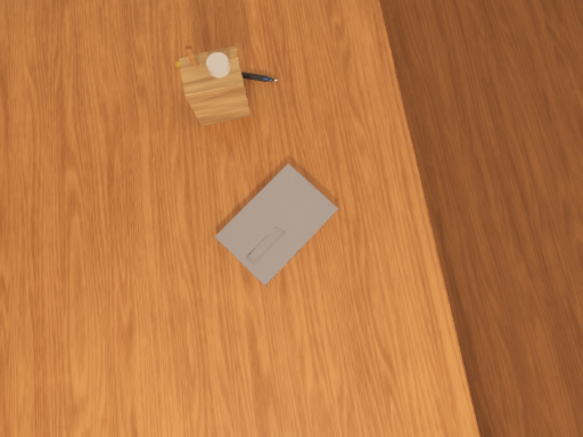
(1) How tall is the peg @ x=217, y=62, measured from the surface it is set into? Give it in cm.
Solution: 1.0
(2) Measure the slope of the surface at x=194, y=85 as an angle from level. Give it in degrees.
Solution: 0
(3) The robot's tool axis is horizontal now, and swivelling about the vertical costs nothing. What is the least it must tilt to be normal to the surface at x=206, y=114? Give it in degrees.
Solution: 0
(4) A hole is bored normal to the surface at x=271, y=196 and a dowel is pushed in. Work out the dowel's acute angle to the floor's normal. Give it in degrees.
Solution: 0
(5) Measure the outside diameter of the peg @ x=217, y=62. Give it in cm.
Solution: 2.3
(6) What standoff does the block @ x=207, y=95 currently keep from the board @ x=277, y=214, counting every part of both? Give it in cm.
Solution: 7.9
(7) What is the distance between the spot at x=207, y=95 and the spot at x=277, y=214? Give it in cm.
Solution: 14.9
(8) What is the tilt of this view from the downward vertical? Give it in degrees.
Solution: 11
